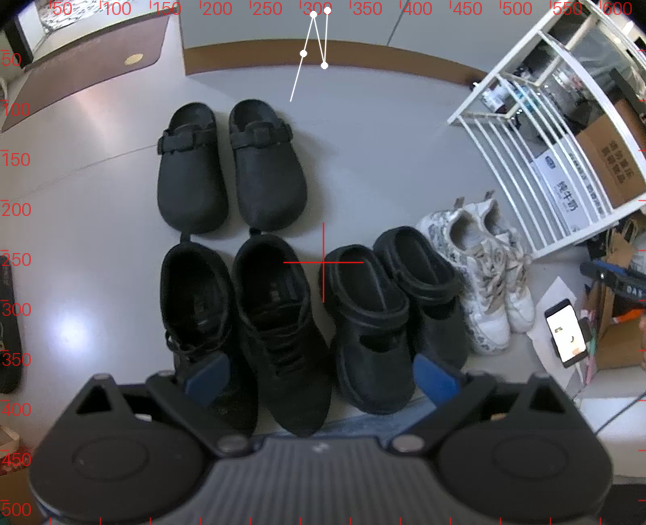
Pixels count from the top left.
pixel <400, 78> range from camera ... 67.5 cm
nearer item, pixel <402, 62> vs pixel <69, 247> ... Pixel <69, 247>
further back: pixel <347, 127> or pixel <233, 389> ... Pixel <347, 127>
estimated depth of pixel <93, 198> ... 43.5 cm
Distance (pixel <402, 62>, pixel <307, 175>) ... 50.2 cm
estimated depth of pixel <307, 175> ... 52.9 cm
